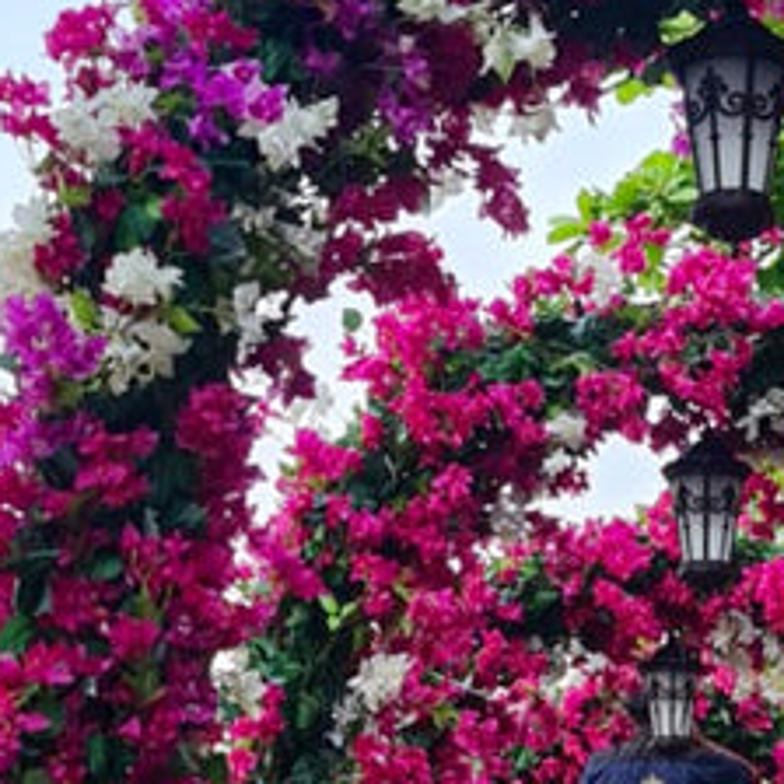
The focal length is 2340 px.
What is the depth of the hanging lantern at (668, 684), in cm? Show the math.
Edges: (668, 638), (668, 745)
Real span ≈ 41.0 cm
Apparent span = 745 - 638 = 107 px
Distance from the camera = focal length × real span / apparent span = 2340 × 41.0 / 107 = 896.6 cm
